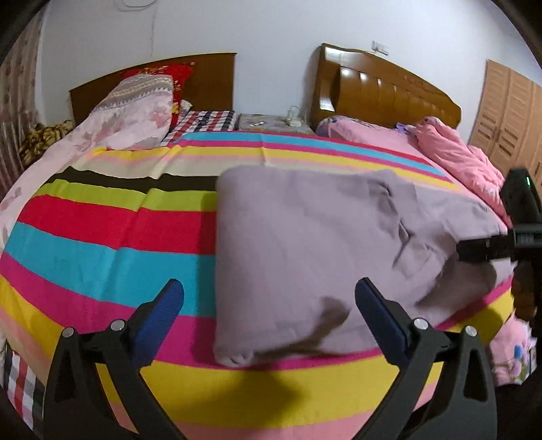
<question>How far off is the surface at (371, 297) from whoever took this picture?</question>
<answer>8.7 centimeters</answer>
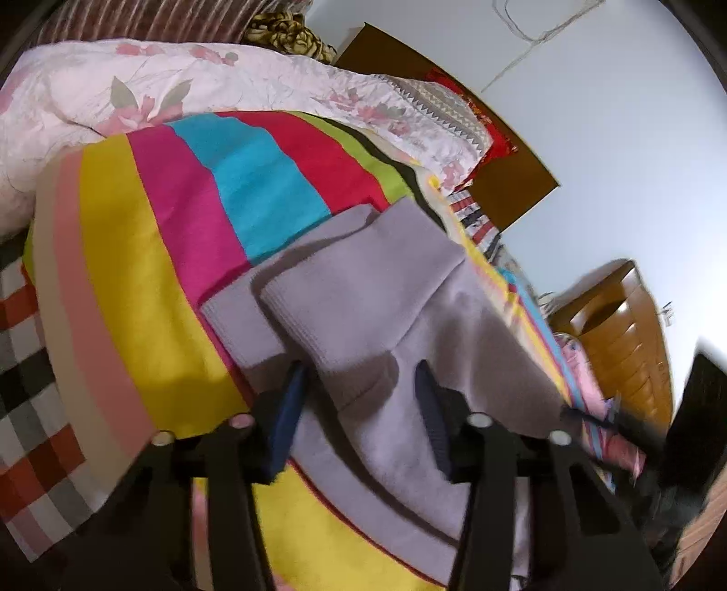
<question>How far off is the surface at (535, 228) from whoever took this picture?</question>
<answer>127.8 centimeters</answer>
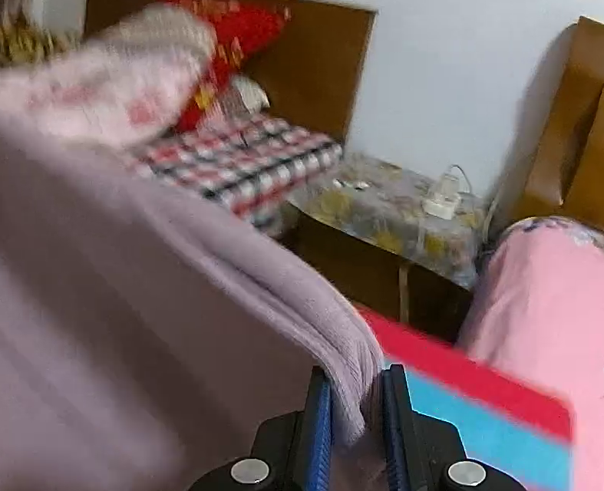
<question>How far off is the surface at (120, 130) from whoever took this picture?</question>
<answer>112.3 centimeters</answer>
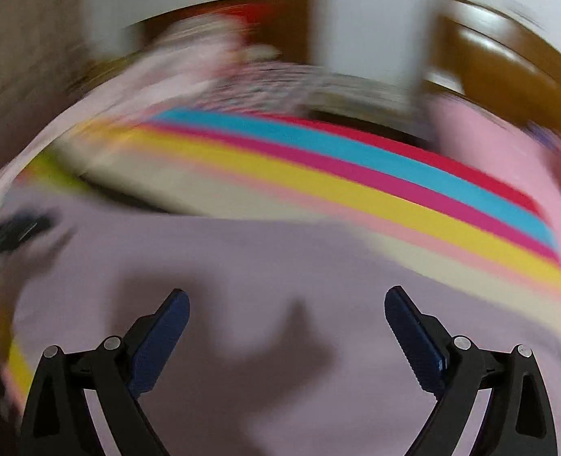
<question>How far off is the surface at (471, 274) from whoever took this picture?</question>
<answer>20.8 centimeters</answer>
